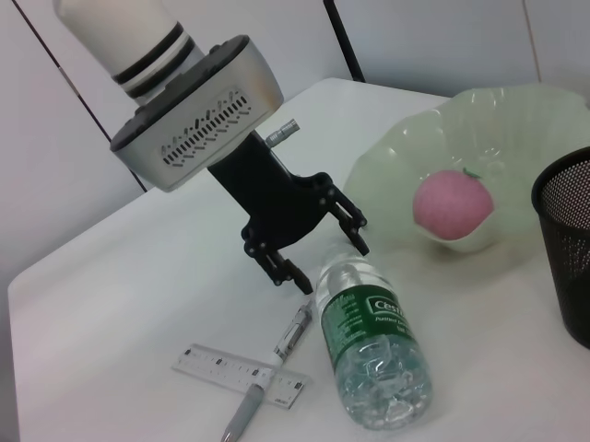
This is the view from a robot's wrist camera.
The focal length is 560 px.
I want to know how far the surface at 295,303 is from the camera.
[1] 0.50 meters
[2] 0.28 meters
1

Given 0.6 meters, is the pink peach near 448,203 nearer the camera than that?
[1] No
[2] Yes
2

Is the surface at 445,128 more distant from the camera than 0.9 meters?
[1] No
[2] Yes
1

Depth comparison between the surface at 386,110 and the surface at 320,374: which is farther?
[1] the surface at 386,110
[2] the surface at 320,374
1

The surface at 16,275 — depth?
[1] 1.79 meters
[2] 0.18 meters
[3] 0.83 meters
[4] 0.38 meters
3

